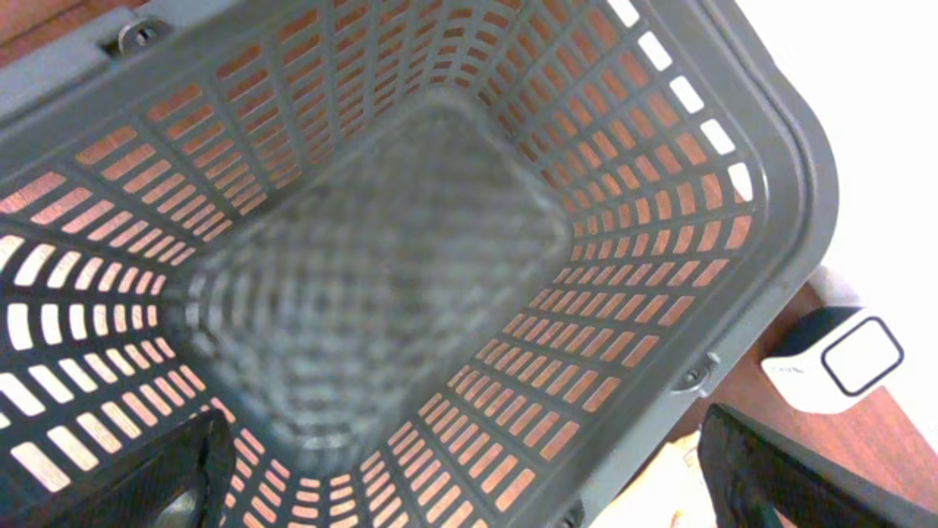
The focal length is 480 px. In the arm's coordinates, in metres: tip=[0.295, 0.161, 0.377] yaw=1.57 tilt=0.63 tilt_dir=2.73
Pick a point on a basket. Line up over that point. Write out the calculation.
Basket: at (425, 229)
Where the gripper would land: (358, 343)
Error right in the image ≈ 0.060 m
Error up in the image ≈ 0.111 m
Image right, in the arm's axes = (cos(yaw), sin(yaw)) = (cos(1.57), sin(1.57)) = (0.001, 1.000)
Image up, in the arm's axes = (-sin(yaw), cos(yaw)) = (-1.000, 0.001)
Move = error right × image right + error up × image up = 0.060 × (0.001, 1.000) + 0.111 × (-1.000, 0.001) = (-0.111, 0.060) m
Target = tip + move = (0.295, 0.161) + (-0.111, 0.060) = (0.184, 0.221) m
Length of the move = √((-0.111)² + 0.060²) = 0.126 m
Lined up before moving (within 0.02 m)? 0.126 ≥ 0.02, so no
